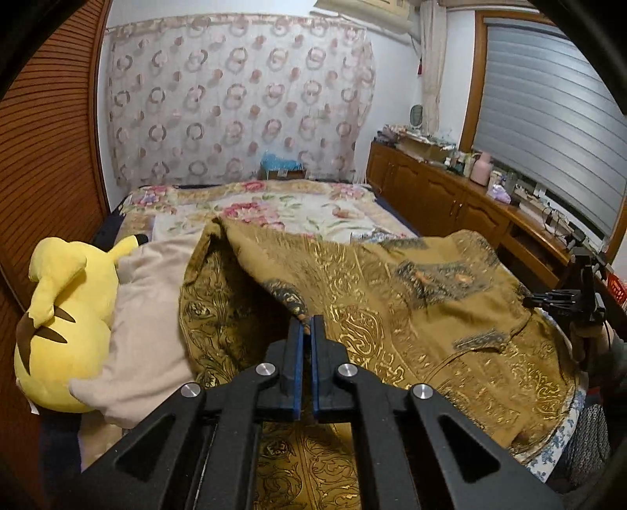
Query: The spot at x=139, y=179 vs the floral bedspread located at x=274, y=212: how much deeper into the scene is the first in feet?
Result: Approx. 1.6 ft
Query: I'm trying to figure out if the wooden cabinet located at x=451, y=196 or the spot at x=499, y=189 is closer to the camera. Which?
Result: The spot at x=499, y=189
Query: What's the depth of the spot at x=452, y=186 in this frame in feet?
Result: Approx. 4.3 ft
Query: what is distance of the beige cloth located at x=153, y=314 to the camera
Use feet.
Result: Approx. 0.6 ft
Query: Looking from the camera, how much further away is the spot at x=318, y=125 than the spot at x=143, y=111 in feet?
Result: Approx. 1.8 ft
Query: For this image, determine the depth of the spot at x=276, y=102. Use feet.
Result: Approx. 5.2 ft
